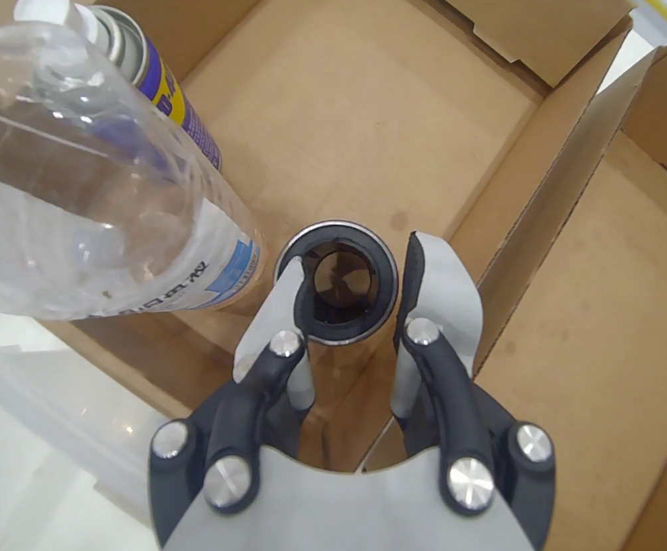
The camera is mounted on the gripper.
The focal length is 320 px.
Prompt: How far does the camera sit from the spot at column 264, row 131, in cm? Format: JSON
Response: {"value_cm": 20.2}

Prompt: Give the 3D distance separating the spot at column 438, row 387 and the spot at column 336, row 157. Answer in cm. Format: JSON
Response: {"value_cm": 16.7}

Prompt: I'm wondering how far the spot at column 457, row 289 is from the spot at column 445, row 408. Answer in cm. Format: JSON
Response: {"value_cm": 4.0}

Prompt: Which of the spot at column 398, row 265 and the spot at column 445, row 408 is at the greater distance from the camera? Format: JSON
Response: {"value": "spot at column 398, row 265"}

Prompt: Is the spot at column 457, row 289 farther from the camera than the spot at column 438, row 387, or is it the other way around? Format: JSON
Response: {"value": "spot at column 457, row 289"}

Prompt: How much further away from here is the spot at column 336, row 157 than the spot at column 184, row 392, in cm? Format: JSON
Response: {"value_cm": 6.9}

